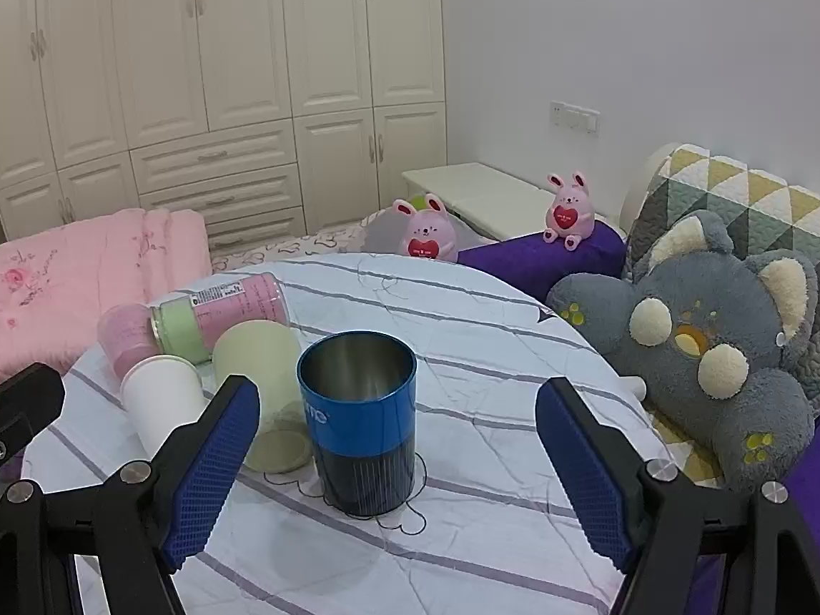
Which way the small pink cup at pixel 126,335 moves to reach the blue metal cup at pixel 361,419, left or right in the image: right.
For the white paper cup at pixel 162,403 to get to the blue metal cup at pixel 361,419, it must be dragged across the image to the right.
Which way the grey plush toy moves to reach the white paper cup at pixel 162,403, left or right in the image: left.
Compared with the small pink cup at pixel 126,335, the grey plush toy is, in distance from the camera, farther.
